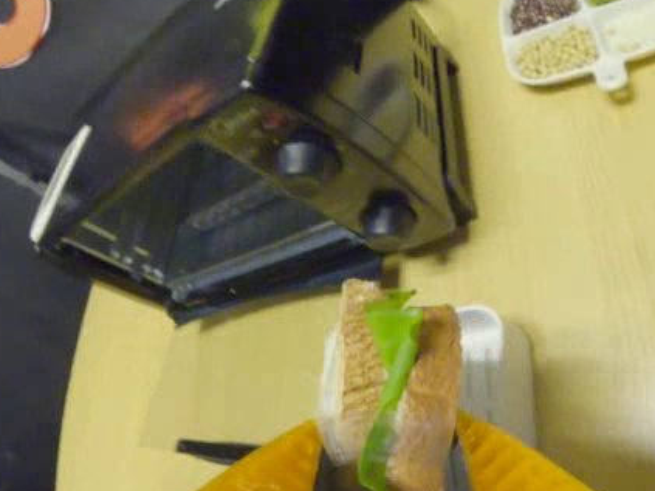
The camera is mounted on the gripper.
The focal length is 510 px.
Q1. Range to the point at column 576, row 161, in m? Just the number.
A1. 0.292

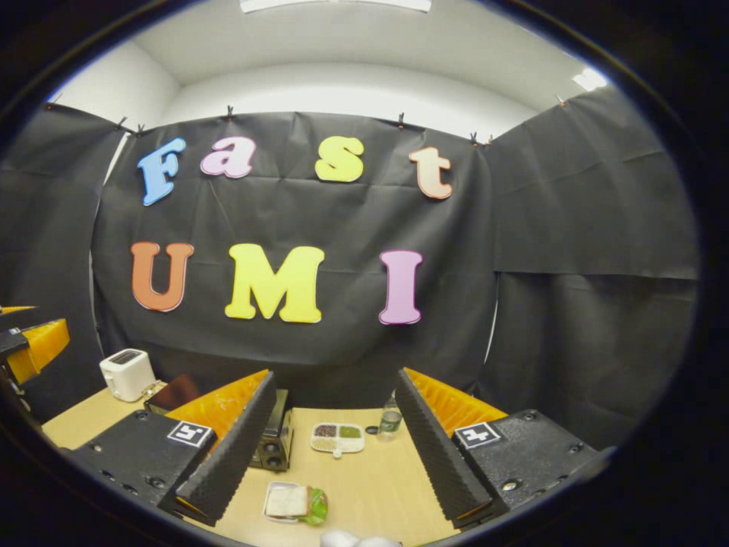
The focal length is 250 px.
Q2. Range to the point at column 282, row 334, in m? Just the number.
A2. 0.792

